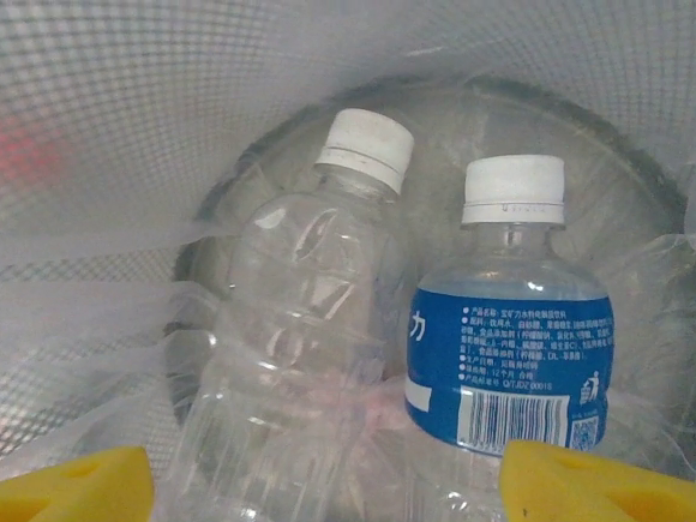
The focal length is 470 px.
### The blue-labelled bottle @ (x=505, y=360): nearer than 10 cm to the end effector's fingertips?
yes

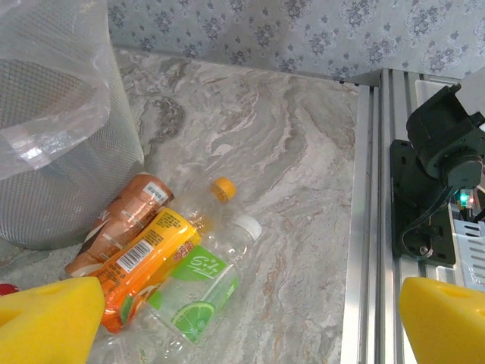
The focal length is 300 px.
### The liner: nearer than 40 cm to the end effector's fingertips?
yes

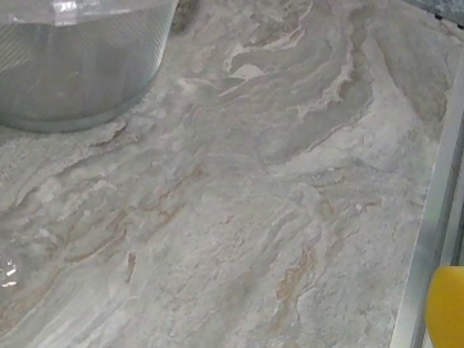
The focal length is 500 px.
### The bin @ (x=46, y=62): nearer than 18 cm to the end effector's fingertips?
no

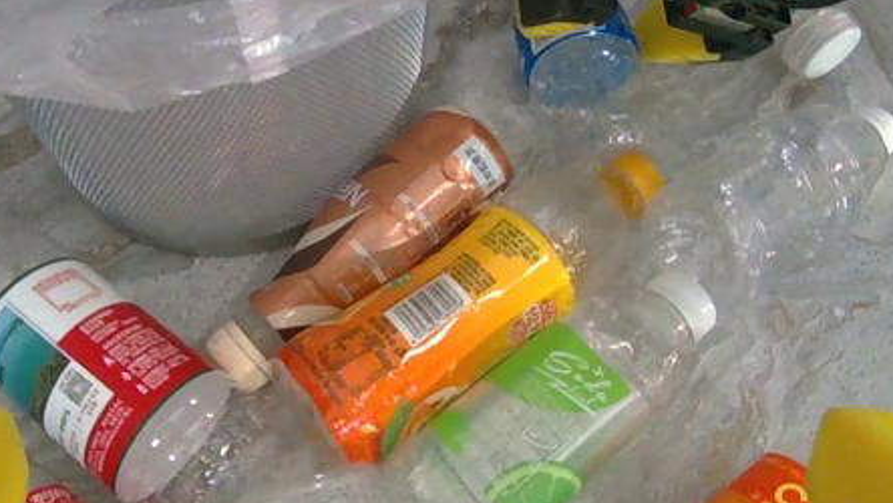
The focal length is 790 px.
### The orange-labelled bottle @ (x=425, y=316): nearer than 40 cm to the end effector's fingertips?
yes

